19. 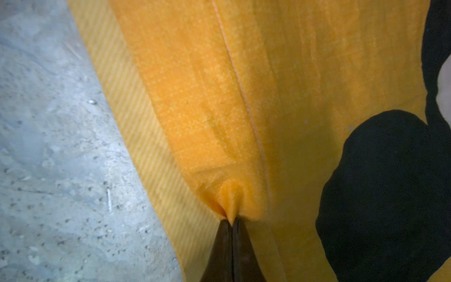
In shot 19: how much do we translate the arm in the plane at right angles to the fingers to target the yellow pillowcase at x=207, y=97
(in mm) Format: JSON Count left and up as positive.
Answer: {"left_mm": 10, "up_mm": 71}
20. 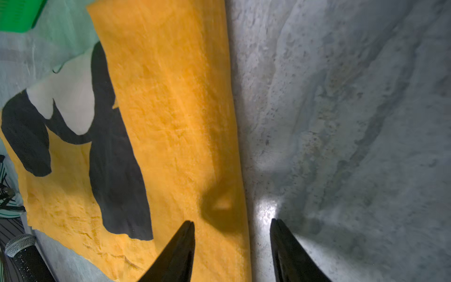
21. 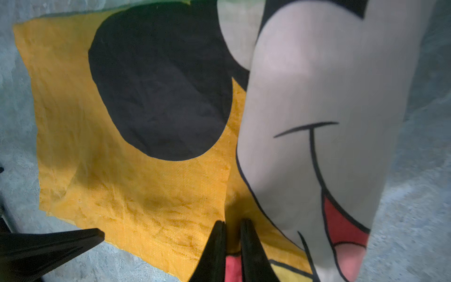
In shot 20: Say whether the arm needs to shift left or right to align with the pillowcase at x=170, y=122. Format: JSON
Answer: {"value": "left"}
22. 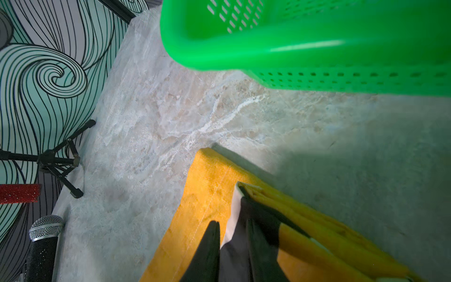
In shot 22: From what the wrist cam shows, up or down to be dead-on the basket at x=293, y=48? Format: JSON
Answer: {"value": "up"}
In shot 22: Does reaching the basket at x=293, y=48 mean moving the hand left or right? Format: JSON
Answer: {"value": "right"}
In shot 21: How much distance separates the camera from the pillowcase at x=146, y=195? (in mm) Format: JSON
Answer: {"value_mm": 170}
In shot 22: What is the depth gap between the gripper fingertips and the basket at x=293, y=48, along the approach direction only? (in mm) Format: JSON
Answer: {"value_mm": 6}
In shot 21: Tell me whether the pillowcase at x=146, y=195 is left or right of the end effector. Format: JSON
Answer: {"value": "left"}
